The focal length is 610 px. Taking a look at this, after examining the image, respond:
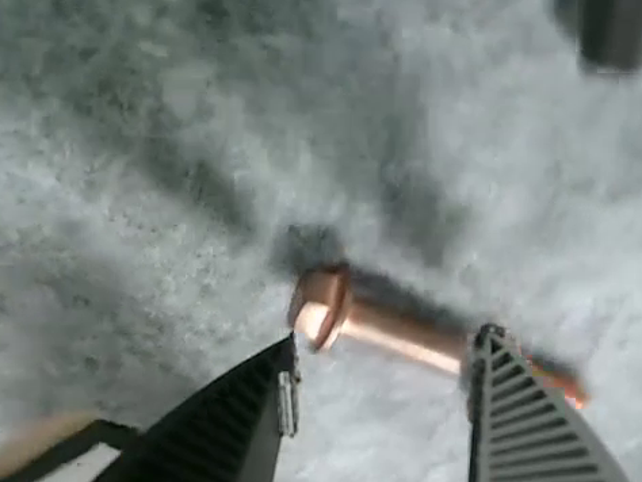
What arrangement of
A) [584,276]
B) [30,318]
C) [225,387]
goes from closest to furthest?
1. [225,387]
2. [584,276]
3. [30,318]

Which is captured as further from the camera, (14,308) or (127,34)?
(14,308)

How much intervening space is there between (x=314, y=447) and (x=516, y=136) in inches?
3.83

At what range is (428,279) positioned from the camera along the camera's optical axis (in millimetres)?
139

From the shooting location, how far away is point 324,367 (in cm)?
15.3

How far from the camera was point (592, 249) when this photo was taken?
13.2 centimetres

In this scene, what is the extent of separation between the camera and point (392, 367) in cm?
15.1

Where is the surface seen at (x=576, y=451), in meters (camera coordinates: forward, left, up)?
(0.090, -0.038, -0.031)

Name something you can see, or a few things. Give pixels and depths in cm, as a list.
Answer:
- copper bolt (424, 341): 14.2 cm

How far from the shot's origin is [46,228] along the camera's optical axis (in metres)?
0.143

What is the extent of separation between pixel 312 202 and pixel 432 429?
71 millimetres

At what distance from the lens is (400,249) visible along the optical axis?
0.136m

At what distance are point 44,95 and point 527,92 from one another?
0.098 m

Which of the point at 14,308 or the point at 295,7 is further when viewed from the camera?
the point at 14,308

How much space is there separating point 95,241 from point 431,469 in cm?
10.6

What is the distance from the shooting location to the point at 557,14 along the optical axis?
11.2 centimetres

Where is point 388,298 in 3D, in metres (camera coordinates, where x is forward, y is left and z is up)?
(0.142, -0.016, -0.014)

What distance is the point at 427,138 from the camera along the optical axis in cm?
12.4
